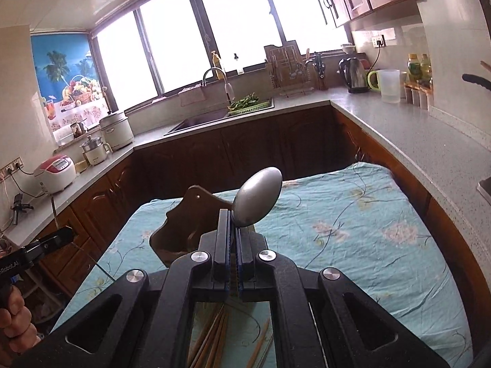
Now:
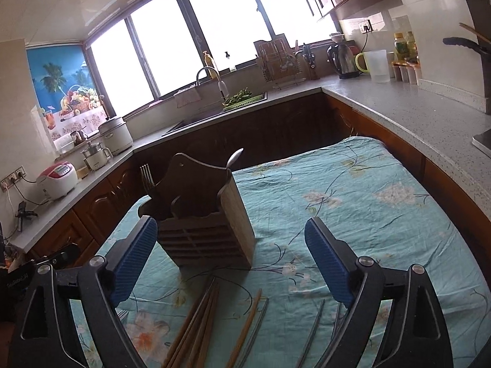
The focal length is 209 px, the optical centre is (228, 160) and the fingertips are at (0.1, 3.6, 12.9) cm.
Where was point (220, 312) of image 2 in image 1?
[230, 339]
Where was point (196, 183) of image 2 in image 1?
[210, 214]
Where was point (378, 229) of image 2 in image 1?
[381, 268]
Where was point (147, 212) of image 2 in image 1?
[160, 240]
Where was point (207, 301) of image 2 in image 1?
[217, 327]
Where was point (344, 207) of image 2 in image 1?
[351, 242]
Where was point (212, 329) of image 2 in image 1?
[222, 355]
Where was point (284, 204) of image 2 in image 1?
[293, 232]
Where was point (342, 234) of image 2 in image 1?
[348, 271]
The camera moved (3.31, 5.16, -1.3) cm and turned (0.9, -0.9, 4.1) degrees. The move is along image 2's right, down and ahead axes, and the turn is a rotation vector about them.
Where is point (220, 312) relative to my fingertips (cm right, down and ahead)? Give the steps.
In image 1: (230, 339)
Lens distortion: too large to triangulate
Depth ~ 21.7 cm
Right of the camera ~ -1.1 cm
Down from the camera ~ 19.6 cm
From the fingertips = (right, down, depth) - fingertips = (-1.1, 19.6, 21.7) - (0.1, 3.6, 12.9) = (-1.2, 16.0, 8.8) cm
Between the fingers? no
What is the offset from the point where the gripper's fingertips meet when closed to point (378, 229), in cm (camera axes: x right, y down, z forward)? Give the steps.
In image 1: (381, 268)
Lens distortion: too large to triangulate
Depth ~ 22.7 cm
Right of the camera ~ 21.0 cm
Down from the camera ~ 9.8 cm
From the fingertips = (right, down, depth) - fingertips = (21.0, 9.8, 22.7) - (0.1, 3.6, 12.9) = (20.9, 6.2, 9.8) cm
Between the fingers? no
